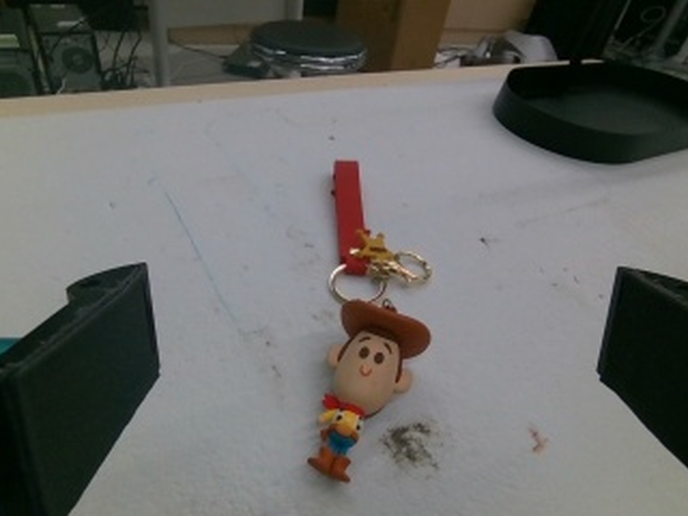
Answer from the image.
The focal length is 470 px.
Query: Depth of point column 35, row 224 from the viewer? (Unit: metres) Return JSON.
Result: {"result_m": 0.25}
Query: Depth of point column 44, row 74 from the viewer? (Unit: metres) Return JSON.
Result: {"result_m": 1.38}
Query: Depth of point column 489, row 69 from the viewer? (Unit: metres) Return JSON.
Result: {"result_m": 0.66}
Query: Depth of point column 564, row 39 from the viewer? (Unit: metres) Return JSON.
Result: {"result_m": 2.38}
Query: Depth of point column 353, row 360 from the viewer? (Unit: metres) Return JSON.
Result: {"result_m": 0.19}
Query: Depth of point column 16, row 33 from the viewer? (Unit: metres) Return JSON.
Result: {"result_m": 1.27}
